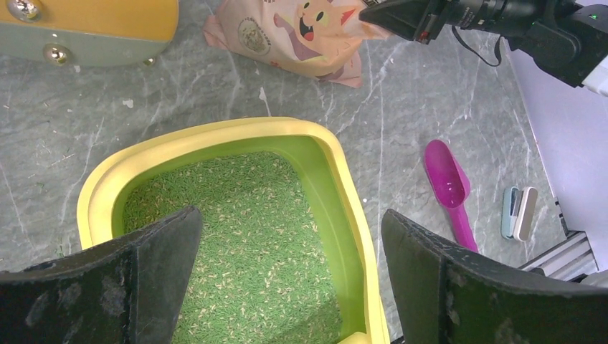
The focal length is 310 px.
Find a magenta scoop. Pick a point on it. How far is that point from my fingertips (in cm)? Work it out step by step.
Where the fingertips would meet: pixel (290, 210), depth ≈ 14.9 cm
Magenta scoop: pixel (450, 184), depth ≈ 53.1 cm
Ahead = object depth − fingertip depth = 53.1 − 14.9 = 38.2 cm
Right of the fingertips ≈ 26.0 cm
Down from the fingertips ≈ 0.1 cm
Straight-line distance = √(ahead² + right² + down²) = √(38.2² + 26.0² + 0.1²) = 46.2 cm
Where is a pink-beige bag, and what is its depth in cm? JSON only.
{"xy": [302, 36], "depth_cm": 40.5}
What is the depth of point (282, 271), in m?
0.417
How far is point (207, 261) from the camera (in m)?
0.386
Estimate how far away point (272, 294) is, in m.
0.408
